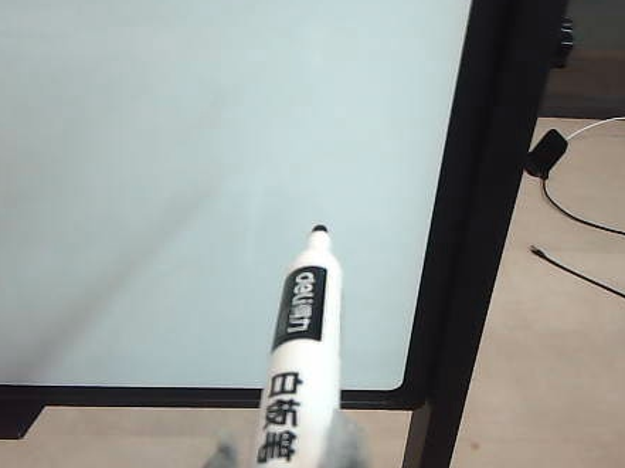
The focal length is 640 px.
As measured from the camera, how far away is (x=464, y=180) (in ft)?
1.007

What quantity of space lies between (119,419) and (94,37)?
1092 mm

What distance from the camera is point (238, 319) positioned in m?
0.364

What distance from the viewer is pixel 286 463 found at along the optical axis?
9.1 cm

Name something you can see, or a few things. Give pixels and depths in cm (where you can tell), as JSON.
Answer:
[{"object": "black frame post", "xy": [476, 152], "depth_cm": 29.7}, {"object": "whiteboard", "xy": [166, 82], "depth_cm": 28.8}, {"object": "pen", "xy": [292, 351]}]

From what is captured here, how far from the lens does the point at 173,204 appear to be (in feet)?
1.062

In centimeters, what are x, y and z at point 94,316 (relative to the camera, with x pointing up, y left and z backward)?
(-4.5, 11.9, -36.3)

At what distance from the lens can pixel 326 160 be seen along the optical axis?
1.015 ft

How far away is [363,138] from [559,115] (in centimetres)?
232.1

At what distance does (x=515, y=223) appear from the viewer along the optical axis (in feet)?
5.846

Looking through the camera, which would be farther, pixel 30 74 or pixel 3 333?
pixel 3 333

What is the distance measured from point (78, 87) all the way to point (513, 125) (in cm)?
19.5

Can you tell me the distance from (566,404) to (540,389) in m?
0.055

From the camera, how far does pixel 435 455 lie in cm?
41.2

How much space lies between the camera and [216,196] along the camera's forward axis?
32.1 cm

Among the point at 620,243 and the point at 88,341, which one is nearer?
the point at 88,341

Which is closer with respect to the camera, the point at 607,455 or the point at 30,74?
the point at 30,74

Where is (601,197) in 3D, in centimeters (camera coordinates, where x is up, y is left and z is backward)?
(11.0, -88.1, -192.7)
